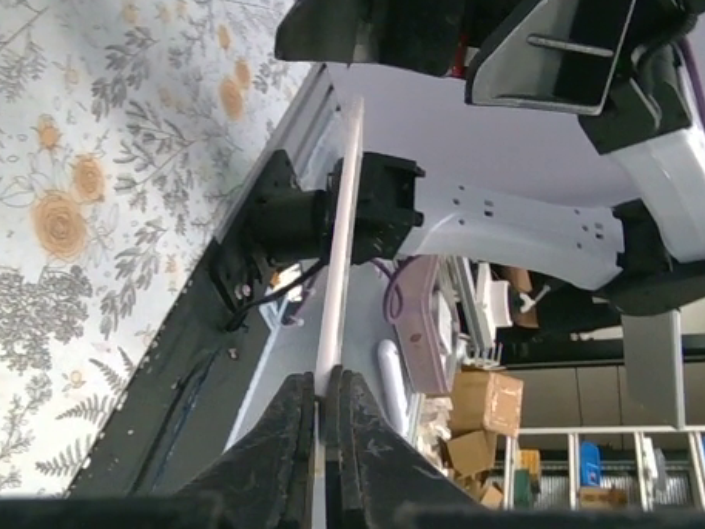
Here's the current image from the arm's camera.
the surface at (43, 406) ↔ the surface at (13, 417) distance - 0.022 metres
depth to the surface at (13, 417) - 0.344 metres
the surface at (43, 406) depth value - 0.364 metres
